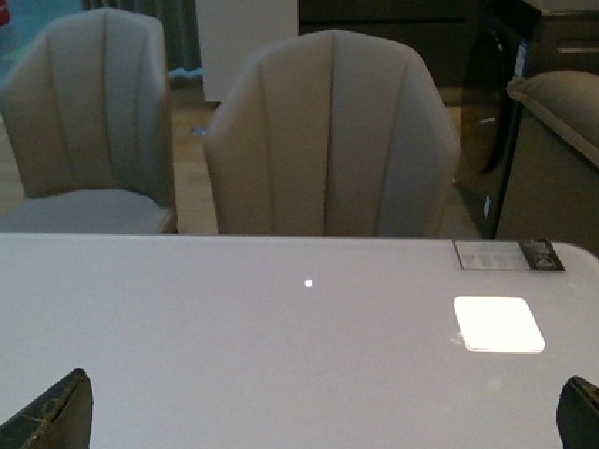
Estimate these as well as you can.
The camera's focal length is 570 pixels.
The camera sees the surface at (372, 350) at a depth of 0.62 meters.
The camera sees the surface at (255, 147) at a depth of 1.04 meters.
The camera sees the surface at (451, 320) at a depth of 0.67 meters.
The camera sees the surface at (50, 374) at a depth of 0.58 meters.
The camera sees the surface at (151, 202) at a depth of 1.47 meters.
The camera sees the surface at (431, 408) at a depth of 0.55 meters.
